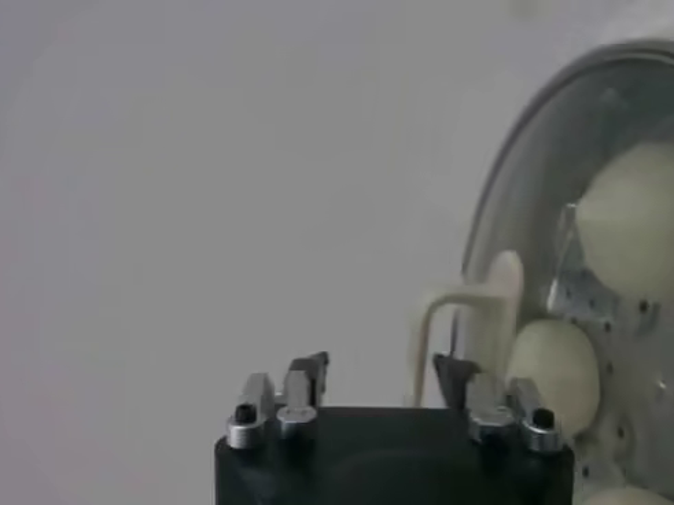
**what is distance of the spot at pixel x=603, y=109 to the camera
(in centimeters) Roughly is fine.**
22 centimeters

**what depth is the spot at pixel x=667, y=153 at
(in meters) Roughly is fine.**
0.21 meters

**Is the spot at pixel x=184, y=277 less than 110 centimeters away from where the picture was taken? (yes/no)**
yes

